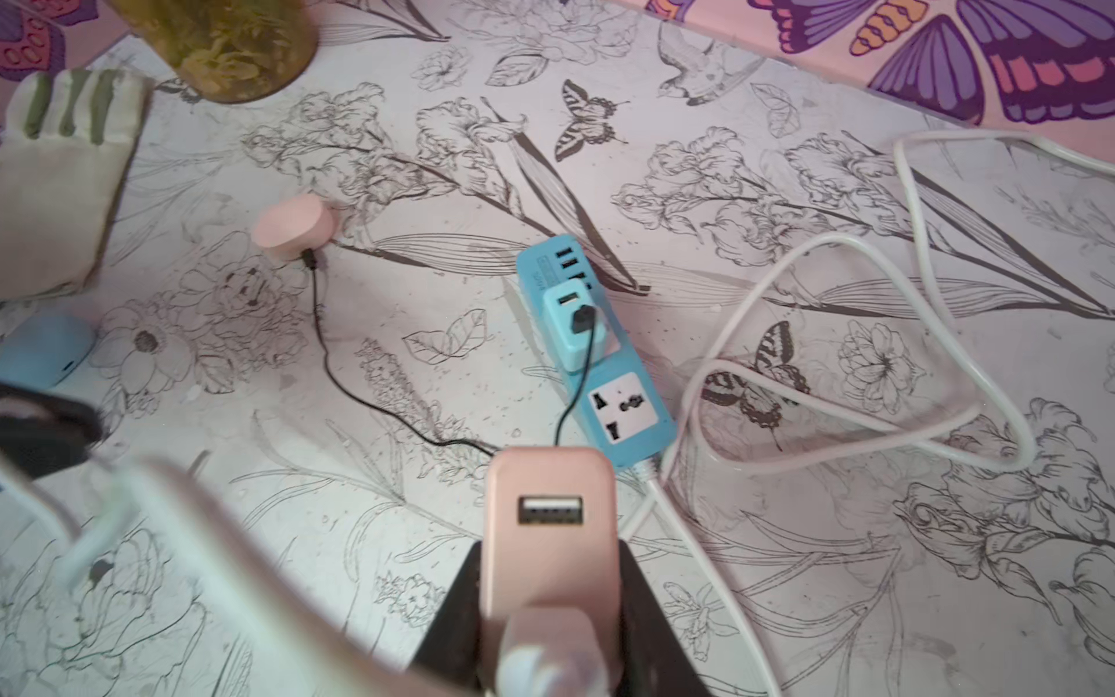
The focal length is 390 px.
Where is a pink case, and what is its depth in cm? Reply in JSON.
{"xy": [292, 229], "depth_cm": 31.3}
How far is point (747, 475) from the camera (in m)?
0.258
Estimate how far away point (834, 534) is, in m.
0.244
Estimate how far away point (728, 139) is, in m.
0.354
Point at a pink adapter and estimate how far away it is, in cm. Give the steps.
Pixel: (550, 482)
Opposite edges: (483, 567), (619, 565)
Apparent span = sqrt((619 - 483)**2 + (567 - 565)**2) = 136 px
True span ~ 2.5 cm
Distance = focal length * true span / apparent span = 390 * 2.5 / 136 = 7.2 cm
